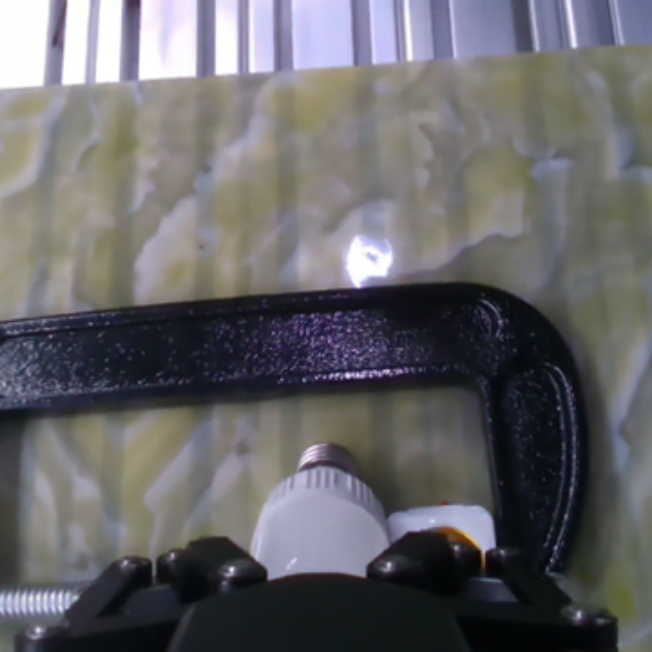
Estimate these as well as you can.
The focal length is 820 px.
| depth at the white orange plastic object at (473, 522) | 29.9 cm |
